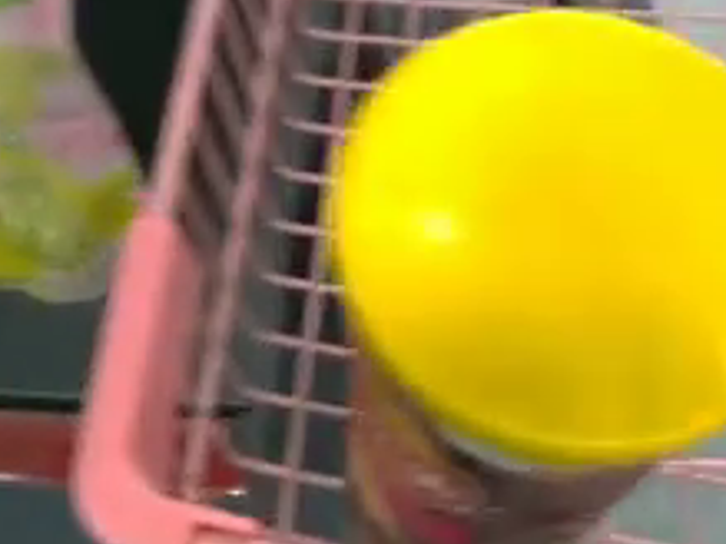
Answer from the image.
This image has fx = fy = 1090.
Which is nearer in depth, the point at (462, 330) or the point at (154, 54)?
The point at (462, 330).

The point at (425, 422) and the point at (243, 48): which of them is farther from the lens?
The point at (243, 48).

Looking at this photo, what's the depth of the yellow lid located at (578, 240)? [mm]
134mm.

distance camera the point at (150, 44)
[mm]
551mm.

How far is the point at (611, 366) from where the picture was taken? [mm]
129mm.

